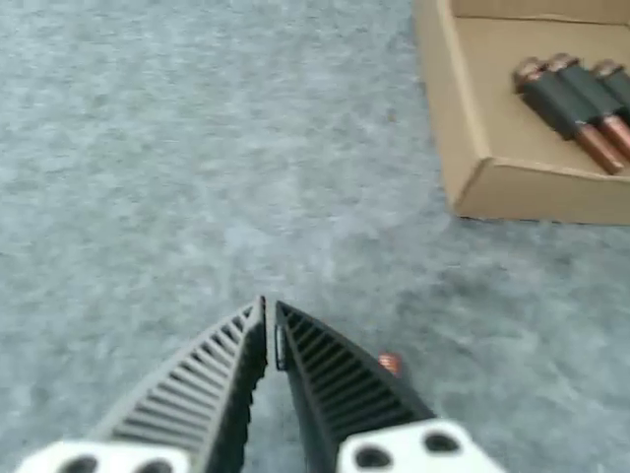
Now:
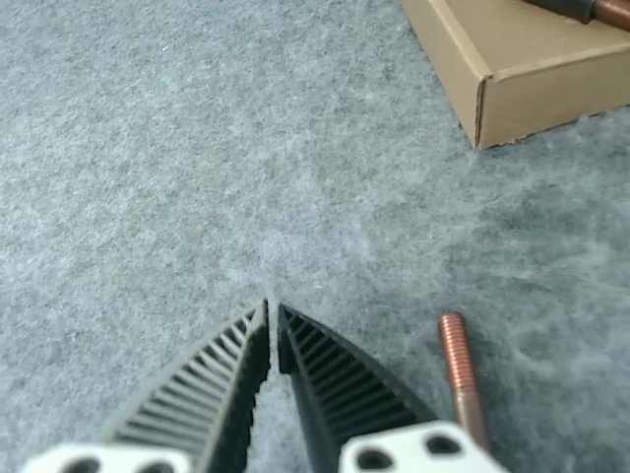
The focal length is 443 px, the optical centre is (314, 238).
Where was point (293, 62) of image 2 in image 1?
[306, 67]
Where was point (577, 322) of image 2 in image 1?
[494, 396]
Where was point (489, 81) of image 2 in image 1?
[489, 162]
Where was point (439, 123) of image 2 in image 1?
[423, 178]
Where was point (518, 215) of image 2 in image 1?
[470, 286]
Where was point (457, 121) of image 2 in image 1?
[439, 183]
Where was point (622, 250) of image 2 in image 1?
[547, 344]
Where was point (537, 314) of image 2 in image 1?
[464, 379]
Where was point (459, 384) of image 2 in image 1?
hidden
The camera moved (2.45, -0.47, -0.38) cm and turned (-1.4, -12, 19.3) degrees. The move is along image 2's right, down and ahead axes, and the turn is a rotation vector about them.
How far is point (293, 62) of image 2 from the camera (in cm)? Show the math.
Same point in image 1: (306, 67)
Lens distortion: small
Corrected for the turn = (306, 67) rotated by (1.4, 12, -19.3) degrees = (339, 51)
Parallax in x = 339 - 293 = 46 px
Pixels from centre = 339 - 314 = 25 px
Depth = (focal length · move right - pixels from centre · move ahead) / parallax = (443 · 2.45 - 25 · (-0.38)) / 46 = (1085.35 - (-9.5)) / 46 = 1094.85 / 46 = 23.8 cm
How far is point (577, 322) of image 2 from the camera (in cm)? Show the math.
Same point in image 1: (494, 396)
Lens distortion: small
Corrected for the turn = (494, 396) rotated by (1.4, 12, -19.3) degrees = (659, 311)
Parallax in x = 659 - 577 = 82 px
Pixels from centre = 659 - 314 = 345 px
Depth = (focal length · move right - pixels from centre · move ahead) / parallax = (443 · 2.45 - 345 · (-0.38)) / 82 = (1085.35 - (-131.1)) / 82 = 1216.45 / 82 = 14.8 cm
